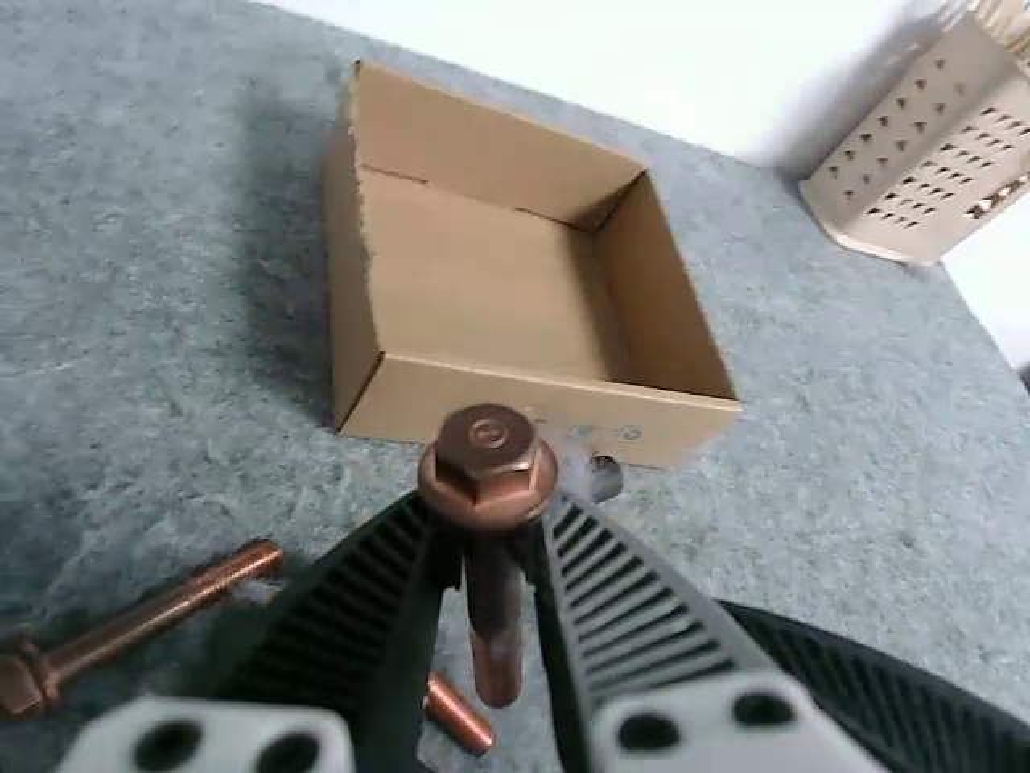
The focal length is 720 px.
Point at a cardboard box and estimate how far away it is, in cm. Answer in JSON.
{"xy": [506, 266], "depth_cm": 34.8}
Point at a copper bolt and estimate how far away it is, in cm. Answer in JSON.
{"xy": [34, 675], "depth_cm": 16.6}
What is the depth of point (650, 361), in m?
0.341
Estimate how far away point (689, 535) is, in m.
0.307
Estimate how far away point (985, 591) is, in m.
0.389
